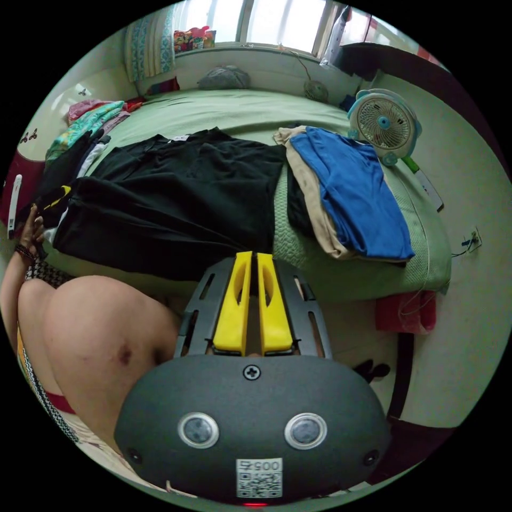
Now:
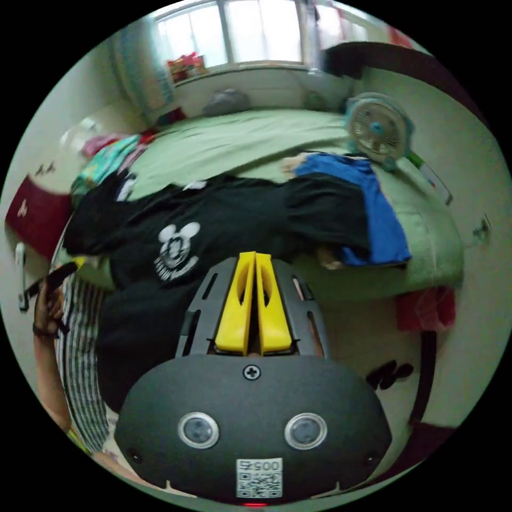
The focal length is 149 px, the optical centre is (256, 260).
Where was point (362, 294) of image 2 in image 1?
[357, 292]
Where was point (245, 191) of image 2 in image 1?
[229, 154]
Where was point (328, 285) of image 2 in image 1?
[322, 278]
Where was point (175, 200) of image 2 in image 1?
[144, 161]
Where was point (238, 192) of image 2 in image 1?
[220, 155]
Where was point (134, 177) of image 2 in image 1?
[107, 141]
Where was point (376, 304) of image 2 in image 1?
[356, 303]
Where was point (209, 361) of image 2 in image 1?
on the gripper
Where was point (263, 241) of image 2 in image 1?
[243, 211]
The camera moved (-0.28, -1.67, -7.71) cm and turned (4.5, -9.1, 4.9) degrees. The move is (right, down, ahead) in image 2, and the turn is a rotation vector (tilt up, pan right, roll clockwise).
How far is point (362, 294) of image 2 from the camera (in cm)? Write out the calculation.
In image 1: (357, 292)
Lens distortion: too large to triangulate
Depth ≈ 28.6 cm
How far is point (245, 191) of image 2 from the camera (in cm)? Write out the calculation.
In image 1: (229, 154)
Lens distortion: too large to triangulate
Depth ≈ 37.3 cm
